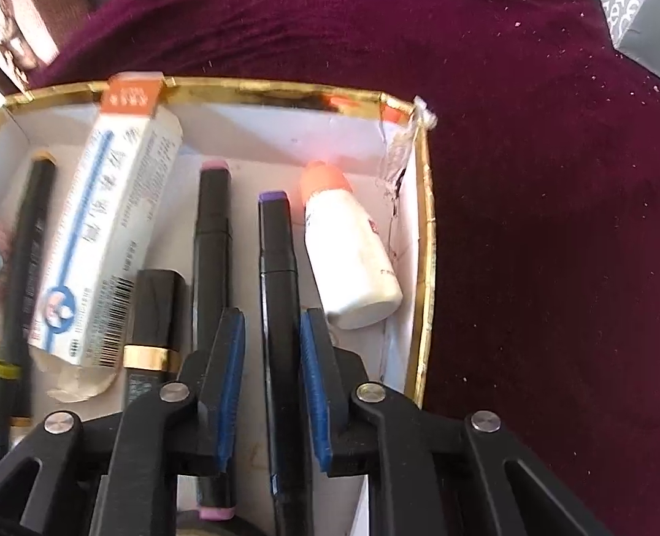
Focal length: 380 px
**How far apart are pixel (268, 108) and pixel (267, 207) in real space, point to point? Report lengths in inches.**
It comes to 1.6 in.

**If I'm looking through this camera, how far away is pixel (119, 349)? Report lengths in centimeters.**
About 13.1 cm.

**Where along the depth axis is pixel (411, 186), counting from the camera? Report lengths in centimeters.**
Pixel (411, 186) sits about 13.4 cm away.

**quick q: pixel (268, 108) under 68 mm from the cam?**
no

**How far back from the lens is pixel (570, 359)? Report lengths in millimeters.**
I'd say 141 mm.

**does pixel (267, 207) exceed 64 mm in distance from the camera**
yes

